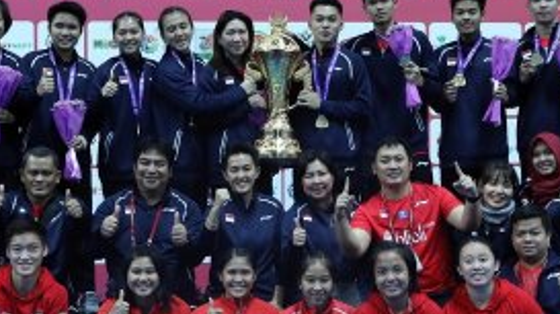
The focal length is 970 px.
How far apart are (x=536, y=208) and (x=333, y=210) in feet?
3.47

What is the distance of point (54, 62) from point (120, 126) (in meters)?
0.54

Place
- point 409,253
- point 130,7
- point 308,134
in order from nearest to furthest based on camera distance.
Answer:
1. point 409,253
2. point 308,134
3. point 130,7

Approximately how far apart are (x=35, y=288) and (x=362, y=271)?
66.8 inches

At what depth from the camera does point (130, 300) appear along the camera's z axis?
15.9 feet

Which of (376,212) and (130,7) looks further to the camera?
(130,7)

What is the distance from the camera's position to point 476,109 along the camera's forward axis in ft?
18.8

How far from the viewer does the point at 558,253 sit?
16.9 ft

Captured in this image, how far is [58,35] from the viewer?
560 centimetres

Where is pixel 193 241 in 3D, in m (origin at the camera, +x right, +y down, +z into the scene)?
(-0.46, 0.45, 5.16)

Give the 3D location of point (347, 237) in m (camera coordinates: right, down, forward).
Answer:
(0.35, 0.41, 4.93)

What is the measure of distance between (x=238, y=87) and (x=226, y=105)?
129 millimetres

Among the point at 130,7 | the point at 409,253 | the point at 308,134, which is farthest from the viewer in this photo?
the point at 130,7

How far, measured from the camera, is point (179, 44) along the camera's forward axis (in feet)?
18.5

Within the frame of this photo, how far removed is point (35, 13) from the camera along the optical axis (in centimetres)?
778

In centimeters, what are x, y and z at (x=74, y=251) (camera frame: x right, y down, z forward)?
(-116, 53, 545)

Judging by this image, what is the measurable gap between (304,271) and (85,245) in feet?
4.78

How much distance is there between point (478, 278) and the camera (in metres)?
4.59

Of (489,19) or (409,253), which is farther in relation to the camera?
(489,19)

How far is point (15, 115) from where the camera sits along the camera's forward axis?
5606mm

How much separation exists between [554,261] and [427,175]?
1107 millimetres

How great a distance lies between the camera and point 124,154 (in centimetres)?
562

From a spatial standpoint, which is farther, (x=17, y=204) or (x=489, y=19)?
(x=489, y=19)
